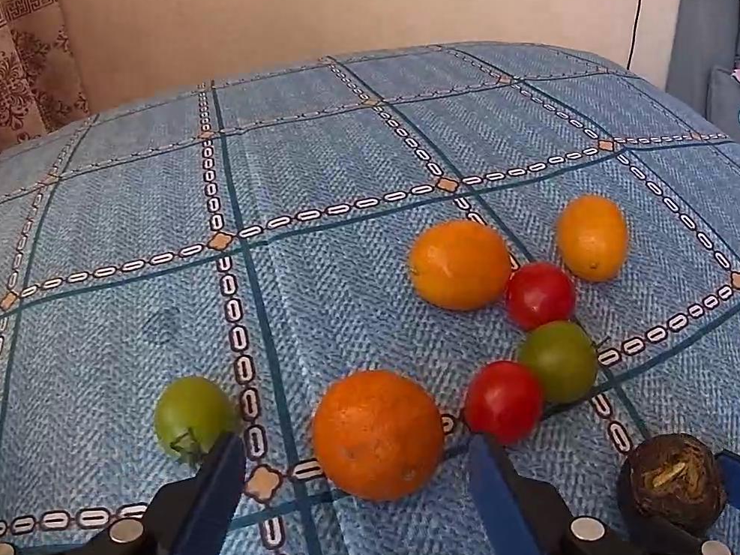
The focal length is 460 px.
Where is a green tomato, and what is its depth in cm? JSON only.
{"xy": [193, 409], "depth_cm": 14.0}
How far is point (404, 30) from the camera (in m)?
0.931
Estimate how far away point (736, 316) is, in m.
0.174
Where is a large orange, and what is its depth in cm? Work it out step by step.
Position in the image: (377, 427)
Edges: (318, 405), (436, 464)
Size in the image = √((436 − 318)² + (464 − 405)²) = 132 px
True size ≈ 3.8 cm
Depth = focal length × true size / size in the image = 460 × 3.8 / 132 = 13.2 cm
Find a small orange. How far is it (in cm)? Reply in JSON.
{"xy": [593, 233], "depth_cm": 18.0}
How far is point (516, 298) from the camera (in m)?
0.174
